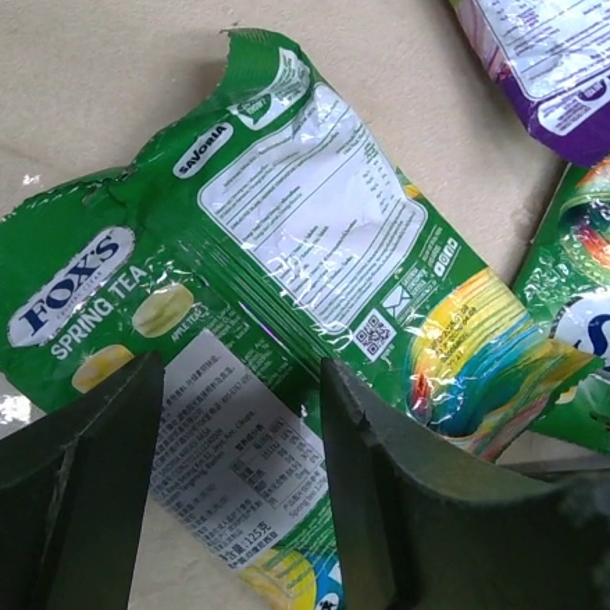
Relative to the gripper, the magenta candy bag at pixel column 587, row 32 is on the right.
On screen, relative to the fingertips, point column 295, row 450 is lower.
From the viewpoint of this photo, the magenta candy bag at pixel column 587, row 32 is 17.0 centimetres away.
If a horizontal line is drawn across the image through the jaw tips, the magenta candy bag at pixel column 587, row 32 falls above it.
